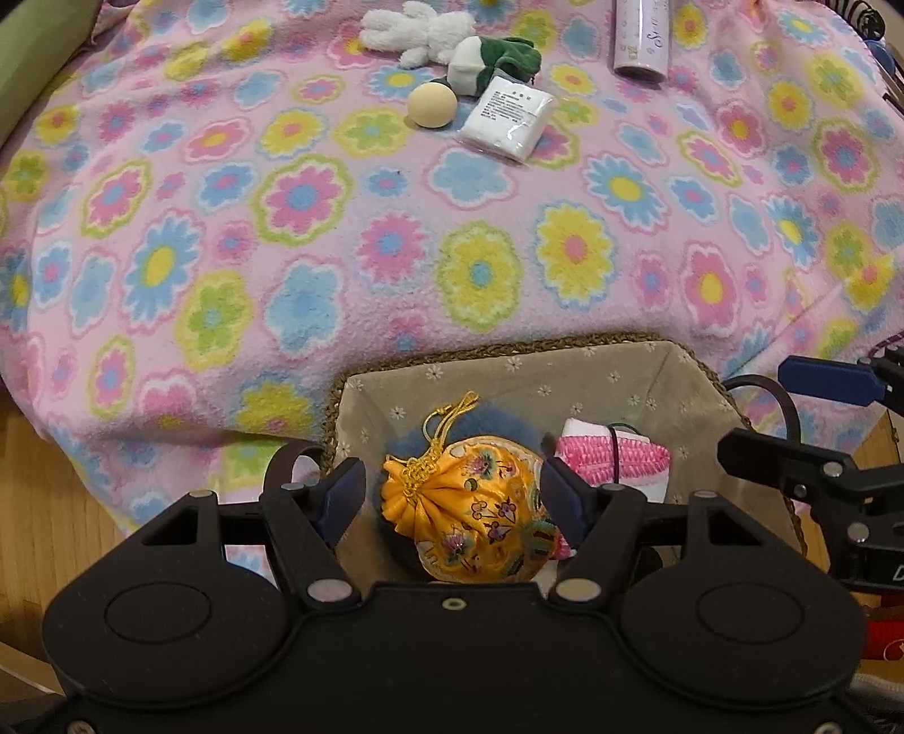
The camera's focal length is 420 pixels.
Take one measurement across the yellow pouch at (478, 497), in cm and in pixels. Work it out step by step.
Physical size ≈ 7.5 cm
Edge pixels: (419, 556), (528, 449)
Size in pixels = √((528 − 419)² + (556 − 449)²) = 153 px
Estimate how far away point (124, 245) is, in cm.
21.9
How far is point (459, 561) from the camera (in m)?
0.178
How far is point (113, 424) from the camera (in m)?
0.195
